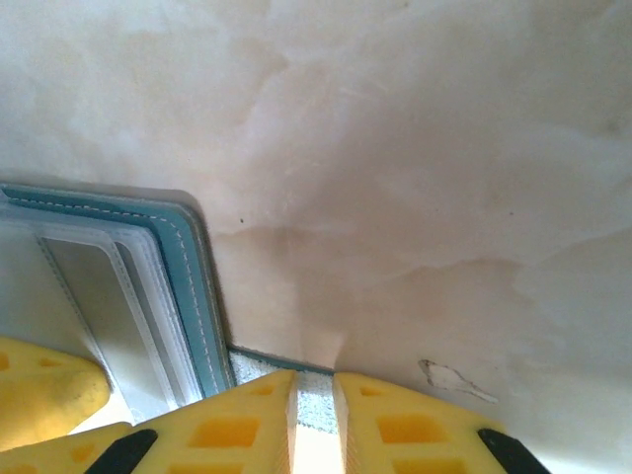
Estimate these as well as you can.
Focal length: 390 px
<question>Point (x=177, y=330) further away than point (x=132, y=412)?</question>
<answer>No.</answer>
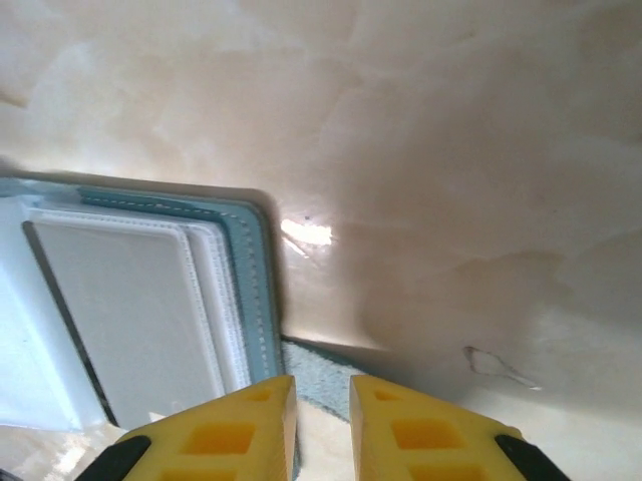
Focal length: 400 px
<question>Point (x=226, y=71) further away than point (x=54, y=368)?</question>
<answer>No.</answer>
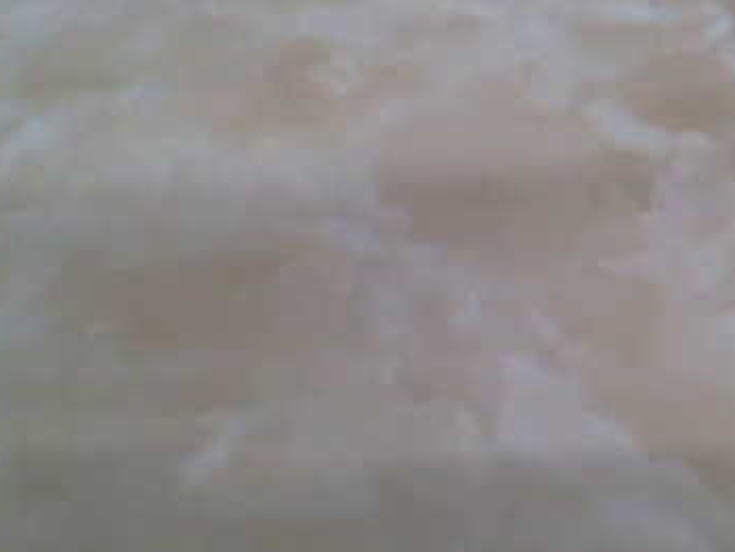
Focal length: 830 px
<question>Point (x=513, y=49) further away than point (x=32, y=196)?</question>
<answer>Yes.</answer>
